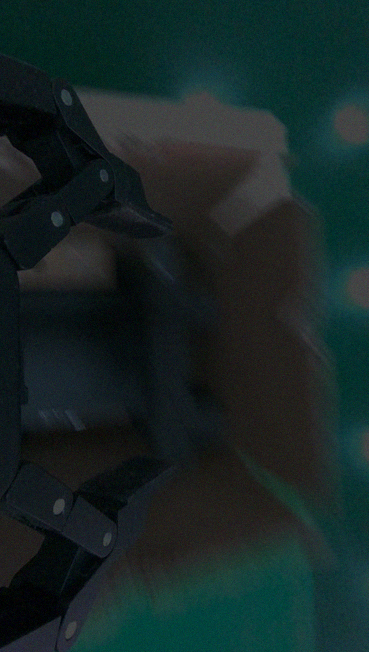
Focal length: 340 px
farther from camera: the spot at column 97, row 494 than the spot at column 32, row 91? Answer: yes
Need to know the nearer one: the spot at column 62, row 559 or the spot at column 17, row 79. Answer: spot at column 17, row 79
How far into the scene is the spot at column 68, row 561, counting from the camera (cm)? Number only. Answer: 9.8
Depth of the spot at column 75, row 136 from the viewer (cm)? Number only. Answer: 9.7
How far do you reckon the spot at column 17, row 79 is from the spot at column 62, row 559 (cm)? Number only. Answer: 12.6
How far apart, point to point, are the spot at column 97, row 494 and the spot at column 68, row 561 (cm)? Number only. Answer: 2.5
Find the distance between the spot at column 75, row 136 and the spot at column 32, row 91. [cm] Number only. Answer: 1.7
